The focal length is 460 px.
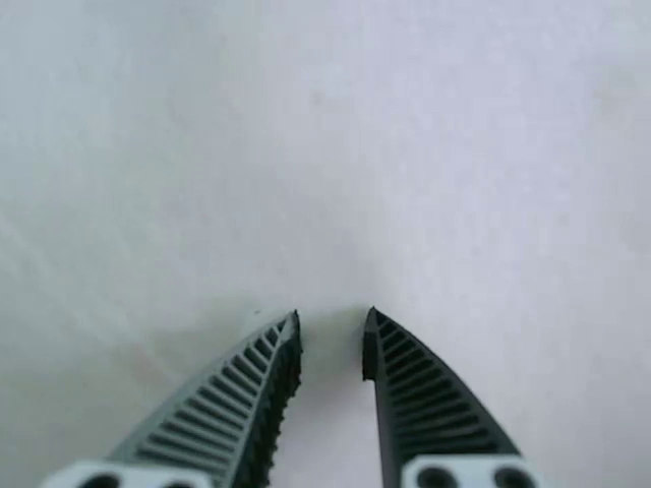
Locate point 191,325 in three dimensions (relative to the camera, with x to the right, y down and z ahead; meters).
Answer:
(-0.041, 0.021, 0.138)

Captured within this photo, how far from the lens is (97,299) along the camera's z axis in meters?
0.14

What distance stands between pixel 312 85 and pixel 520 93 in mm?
63

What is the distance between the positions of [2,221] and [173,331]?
2.29 inches

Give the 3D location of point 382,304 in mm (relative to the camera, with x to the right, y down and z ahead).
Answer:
(17, 15, 142)

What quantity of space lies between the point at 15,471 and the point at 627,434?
0.637ft

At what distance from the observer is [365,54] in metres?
0.14

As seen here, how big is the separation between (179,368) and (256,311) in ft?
0.09

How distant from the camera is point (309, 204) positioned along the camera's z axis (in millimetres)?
139

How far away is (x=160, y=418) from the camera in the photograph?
0.282 ft

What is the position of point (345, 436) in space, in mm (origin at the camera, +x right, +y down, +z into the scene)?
(6, 57, 145)

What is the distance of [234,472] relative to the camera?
0.08 metres

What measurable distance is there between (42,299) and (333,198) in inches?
3.57

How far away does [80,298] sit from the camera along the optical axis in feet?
0.45

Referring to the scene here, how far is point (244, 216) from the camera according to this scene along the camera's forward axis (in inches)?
5.41

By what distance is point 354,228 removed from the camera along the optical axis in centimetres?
14.0

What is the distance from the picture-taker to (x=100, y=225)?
135 mm

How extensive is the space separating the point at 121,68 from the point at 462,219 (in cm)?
11.0
